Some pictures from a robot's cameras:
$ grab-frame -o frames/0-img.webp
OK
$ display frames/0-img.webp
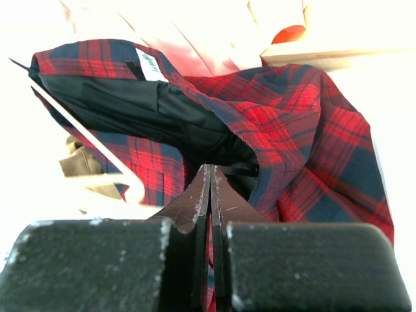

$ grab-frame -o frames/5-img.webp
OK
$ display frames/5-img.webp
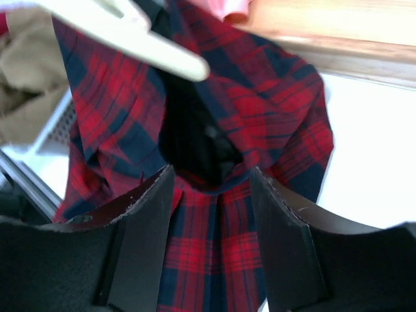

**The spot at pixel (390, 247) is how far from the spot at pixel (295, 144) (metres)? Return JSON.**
{"result_m": 0.279}

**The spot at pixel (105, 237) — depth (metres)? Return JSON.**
{"result_m": 0.066}

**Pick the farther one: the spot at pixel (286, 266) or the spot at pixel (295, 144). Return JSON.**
{"result": "spot at pixel (295, 144)"}

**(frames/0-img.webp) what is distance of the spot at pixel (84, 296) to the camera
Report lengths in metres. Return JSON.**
{"result_m": 0.032}

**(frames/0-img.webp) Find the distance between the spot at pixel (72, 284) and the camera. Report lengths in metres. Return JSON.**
{"result_m": 0.033}

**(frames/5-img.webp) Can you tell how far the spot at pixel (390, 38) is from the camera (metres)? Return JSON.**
{"result_m": 0.314}

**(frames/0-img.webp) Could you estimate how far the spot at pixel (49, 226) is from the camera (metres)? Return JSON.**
{"result_m": 0.037}

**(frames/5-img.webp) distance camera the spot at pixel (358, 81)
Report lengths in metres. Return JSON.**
{"result_m": 0.319}

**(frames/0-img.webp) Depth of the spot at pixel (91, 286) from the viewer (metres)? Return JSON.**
{"result_m": 0.033}

